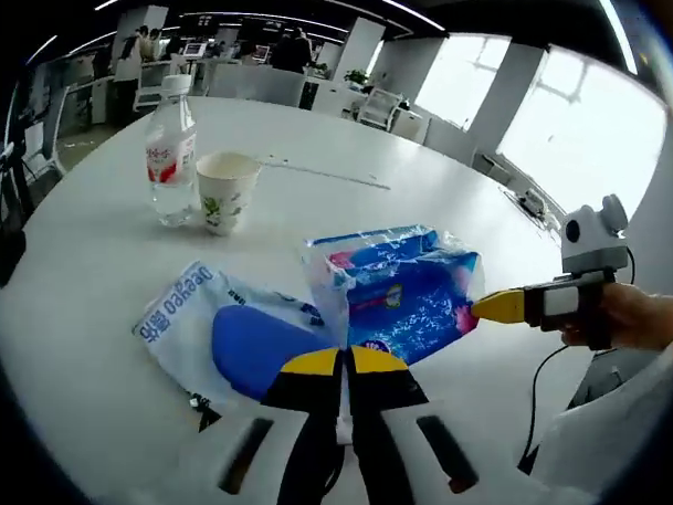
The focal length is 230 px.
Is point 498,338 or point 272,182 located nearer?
point 498,338

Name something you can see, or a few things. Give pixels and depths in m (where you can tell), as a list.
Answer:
- blue tissue pack (399, 292): 0.148 m
- paper cup (225, 190): 0.207 m
- water bottle (170, 148)
- white table (83, 259)
- thin paper strip (317, 172): 0.439 m

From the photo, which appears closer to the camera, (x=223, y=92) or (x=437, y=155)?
(x=223, y=92)

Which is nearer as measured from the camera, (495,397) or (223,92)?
(495,397)

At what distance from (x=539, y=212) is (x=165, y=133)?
5.685 ft

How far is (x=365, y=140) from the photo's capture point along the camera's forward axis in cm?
71.8

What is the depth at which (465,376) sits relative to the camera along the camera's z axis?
21.2 centimetres

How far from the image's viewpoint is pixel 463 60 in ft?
7.822

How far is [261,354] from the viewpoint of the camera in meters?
0.152

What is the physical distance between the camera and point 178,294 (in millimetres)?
159

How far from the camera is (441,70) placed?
288.9 cm

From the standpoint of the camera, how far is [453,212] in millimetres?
524

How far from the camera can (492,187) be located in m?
1.014

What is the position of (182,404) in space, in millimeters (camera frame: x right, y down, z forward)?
(-119, 118, 121)

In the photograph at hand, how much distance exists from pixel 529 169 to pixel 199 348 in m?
2.822

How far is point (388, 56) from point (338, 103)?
12.090 feet

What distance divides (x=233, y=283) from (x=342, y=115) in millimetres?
3342

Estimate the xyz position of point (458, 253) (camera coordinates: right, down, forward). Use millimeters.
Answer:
(96, 1, 168)
